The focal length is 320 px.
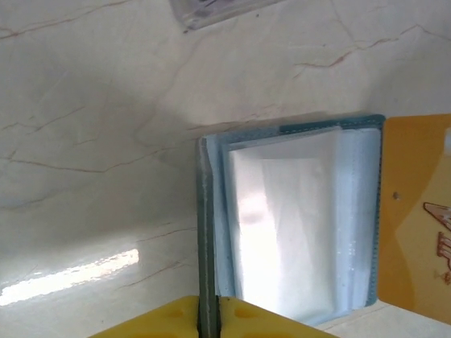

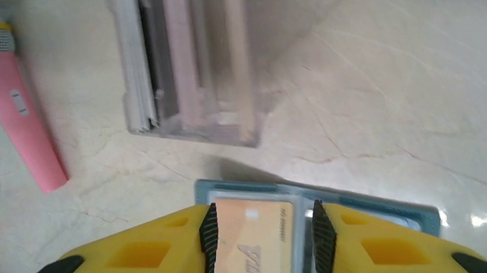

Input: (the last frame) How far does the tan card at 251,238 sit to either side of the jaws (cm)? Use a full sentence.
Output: To line the gripper up with the tan card at 251,238, it needs to move 0.7 cm to the left.
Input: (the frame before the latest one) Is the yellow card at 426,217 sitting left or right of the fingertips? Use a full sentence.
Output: The yellow card at 426,217 lies to the gripper's right.
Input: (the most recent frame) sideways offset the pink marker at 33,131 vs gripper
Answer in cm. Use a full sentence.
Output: Compared with the fingertips, the pink marker at 33,131 sits off to the side by 20.7 cm to the left.
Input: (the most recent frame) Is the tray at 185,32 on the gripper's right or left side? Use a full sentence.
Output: To center on the tray at 185,32, the arm must translate left.
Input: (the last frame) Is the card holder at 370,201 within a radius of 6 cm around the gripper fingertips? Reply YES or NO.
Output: NO
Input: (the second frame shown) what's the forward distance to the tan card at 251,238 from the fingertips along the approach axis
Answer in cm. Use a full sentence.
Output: The approach-axis offset between the TCP and the tan card at 251,238 is 8.4 cm.
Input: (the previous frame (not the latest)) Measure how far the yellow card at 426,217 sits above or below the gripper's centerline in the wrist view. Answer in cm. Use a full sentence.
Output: In tool coordinates, the vertical delta from the gripper's pointing axis to the yellow card at 426,217 is 0.7 cm up.
